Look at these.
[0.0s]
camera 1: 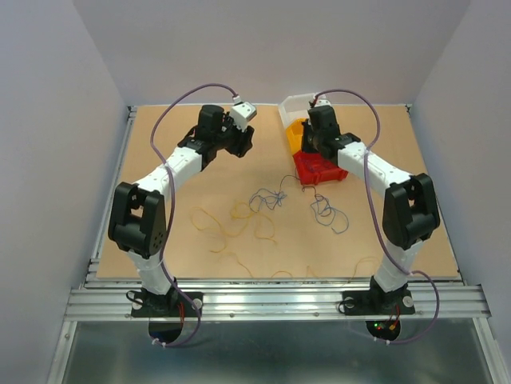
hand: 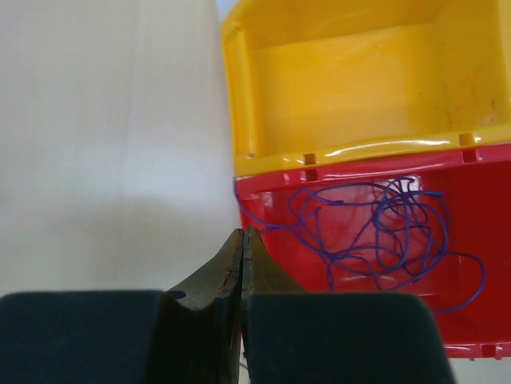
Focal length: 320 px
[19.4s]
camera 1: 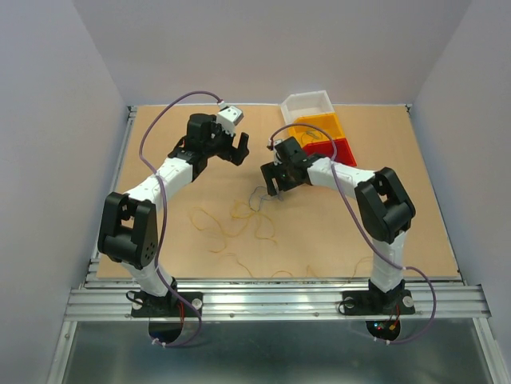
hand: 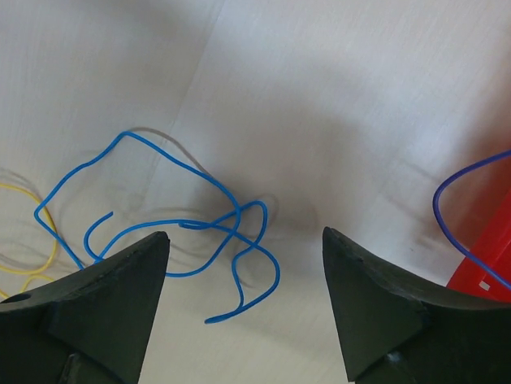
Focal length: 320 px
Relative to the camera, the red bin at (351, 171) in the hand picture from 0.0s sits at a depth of 0.19 meters.
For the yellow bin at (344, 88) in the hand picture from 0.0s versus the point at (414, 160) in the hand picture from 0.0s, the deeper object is the yellow bin at (344, 88) in the hand picture from 0.0s.
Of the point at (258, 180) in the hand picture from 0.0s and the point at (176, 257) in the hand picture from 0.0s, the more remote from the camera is the point at (176, 257) in the hand picture from 0.0s.
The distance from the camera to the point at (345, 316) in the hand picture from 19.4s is 0.11 meters.
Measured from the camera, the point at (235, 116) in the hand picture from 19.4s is 0.14 meters away.
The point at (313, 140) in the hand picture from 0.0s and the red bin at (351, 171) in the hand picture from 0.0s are 0.08 meters apart.
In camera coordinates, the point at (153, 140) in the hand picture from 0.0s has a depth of 0.29 meters.
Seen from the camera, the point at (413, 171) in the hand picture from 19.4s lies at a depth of 0.14 meters.
